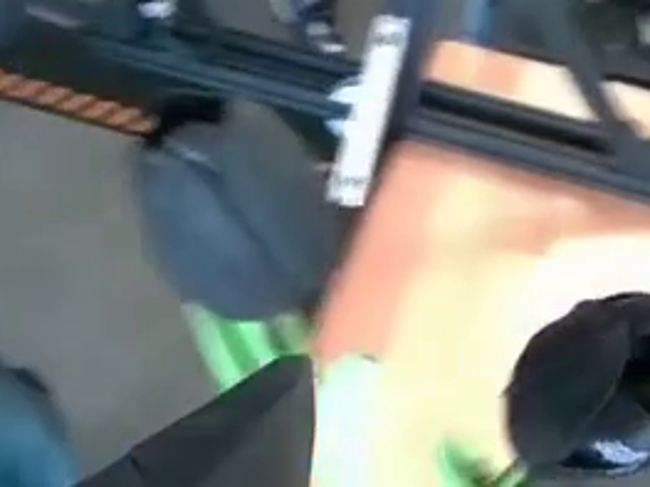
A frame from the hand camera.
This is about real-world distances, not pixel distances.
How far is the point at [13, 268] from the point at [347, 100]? 1.279 m.
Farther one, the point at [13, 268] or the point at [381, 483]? The point at [13, 268].
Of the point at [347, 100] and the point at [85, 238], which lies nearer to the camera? The point at [347, 100].
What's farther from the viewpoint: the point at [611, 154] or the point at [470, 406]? The point at [611, 154].
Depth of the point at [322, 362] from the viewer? 0.526 m.
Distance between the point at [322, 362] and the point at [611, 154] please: 0.322 m.
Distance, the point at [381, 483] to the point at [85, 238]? 1.495 m.
